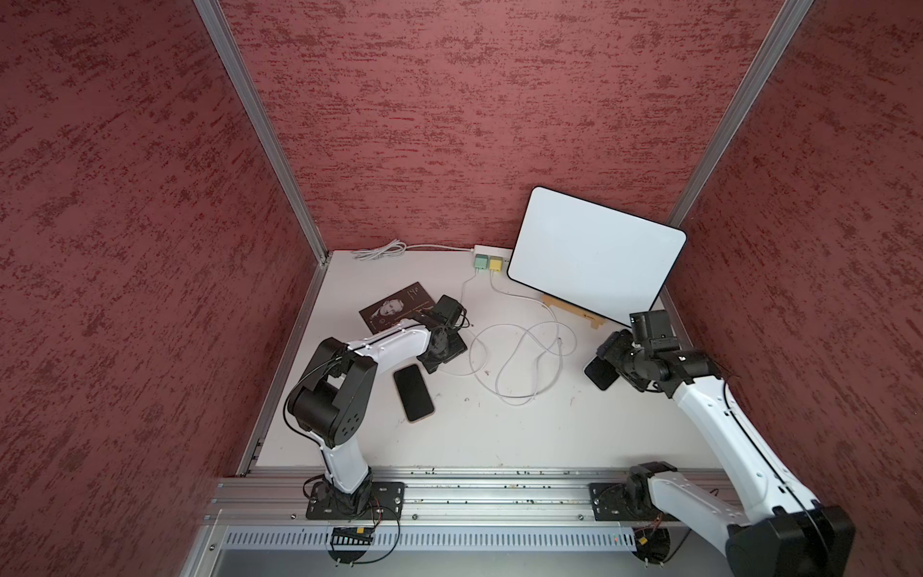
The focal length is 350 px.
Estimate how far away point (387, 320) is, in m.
1.03
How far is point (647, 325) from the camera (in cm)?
62.1
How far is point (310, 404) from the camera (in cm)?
48.7
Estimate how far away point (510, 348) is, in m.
1.00
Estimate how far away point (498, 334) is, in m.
1.02
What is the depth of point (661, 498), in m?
0.61
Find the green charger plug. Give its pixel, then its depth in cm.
(480, 260), 118.2 cm
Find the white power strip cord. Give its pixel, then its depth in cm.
(393, 248), 122.0 cm
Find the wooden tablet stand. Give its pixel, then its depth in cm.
(597, 320), 101.1 cm
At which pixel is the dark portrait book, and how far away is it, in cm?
(413, 299), 108.9 cm
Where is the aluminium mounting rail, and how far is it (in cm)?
(302, 496), 74.2 cm
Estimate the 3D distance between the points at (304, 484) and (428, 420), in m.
0.29
